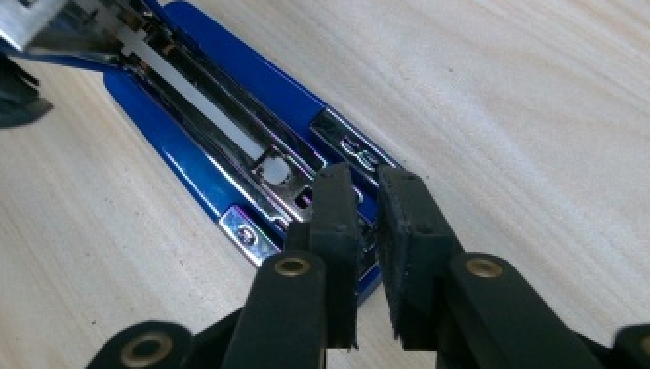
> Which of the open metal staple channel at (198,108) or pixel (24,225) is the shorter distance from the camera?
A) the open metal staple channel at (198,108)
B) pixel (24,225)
A)
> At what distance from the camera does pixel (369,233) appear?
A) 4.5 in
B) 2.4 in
A)
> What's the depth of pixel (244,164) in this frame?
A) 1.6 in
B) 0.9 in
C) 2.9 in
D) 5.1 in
D)
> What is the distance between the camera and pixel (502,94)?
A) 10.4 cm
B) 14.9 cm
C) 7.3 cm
B)
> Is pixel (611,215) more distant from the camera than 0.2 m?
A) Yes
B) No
B)
